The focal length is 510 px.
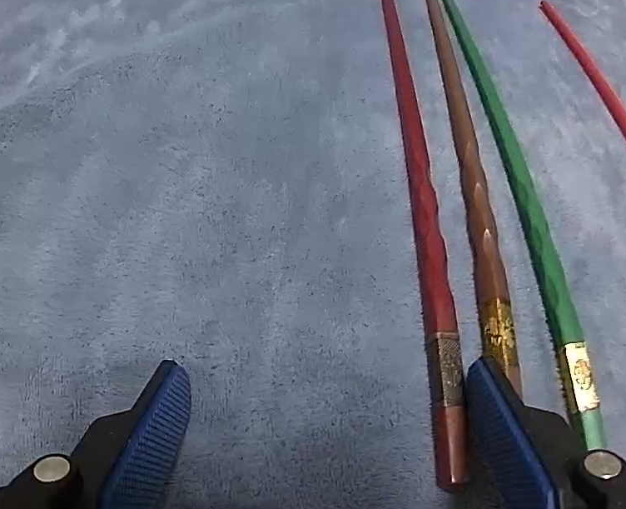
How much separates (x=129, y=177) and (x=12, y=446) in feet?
0.289

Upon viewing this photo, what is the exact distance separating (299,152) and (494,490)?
11.6 cm

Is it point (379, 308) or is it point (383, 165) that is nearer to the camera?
point (379, 308)

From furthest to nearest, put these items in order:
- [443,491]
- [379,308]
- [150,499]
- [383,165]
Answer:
[383,165], [379,308], [443,491], [150,499]

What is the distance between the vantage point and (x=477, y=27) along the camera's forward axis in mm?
220

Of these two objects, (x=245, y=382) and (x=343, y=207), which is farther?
(x=343, y=207)

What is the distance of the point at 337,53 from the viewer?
194mm

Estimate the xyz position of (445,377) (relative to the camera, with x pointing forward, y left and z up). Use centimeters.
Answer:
(12.1, -3.3, -3.1)

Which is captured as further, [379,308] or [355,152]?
[355,152]

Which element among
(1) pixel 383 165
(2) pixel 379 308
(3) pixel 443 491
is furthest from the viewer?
(1) pixel 383 165

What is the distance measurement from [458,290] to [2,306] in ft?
0.425

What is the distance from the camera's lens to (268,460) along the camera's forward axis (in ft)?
0.370

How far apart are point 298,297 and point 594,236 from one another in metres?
0.104

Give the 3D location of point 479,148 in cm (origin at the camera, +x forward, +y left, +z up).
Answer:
(17.2, -5.9, 3.7)

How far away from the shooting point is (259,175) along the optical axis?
0.514ft

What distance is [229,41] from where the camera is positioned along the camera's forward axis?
0.194 metres

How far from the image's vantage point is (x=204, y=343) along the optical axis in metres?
0.127

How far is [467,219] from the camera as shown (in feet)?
0.505

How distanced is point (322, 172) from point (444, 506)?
103mm

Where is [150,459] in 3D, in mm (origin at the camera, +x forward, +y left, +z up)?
(91, 32, -40)

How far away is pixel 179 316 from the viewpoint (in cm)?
13.0

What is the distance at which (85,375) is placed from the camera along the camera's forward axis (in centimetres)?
11.8
